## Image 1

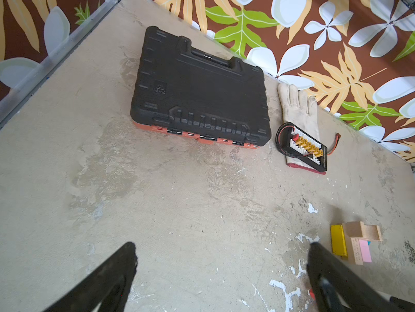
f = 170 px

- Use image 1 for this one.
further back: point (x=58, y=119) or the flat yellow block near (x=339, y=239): The flat yellow block near (x=339, y=239).
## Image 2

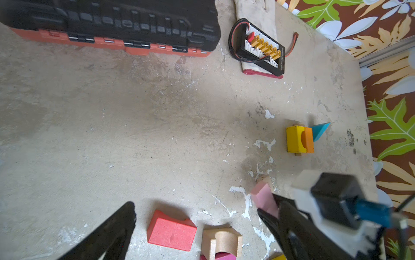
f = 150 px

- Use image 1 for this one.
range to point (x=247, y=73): 38.2 cm.
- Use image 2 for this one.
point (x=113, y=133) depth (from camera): 20.7 cm.
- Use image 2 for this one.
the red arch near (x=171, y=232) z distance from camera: 19.6 cm.
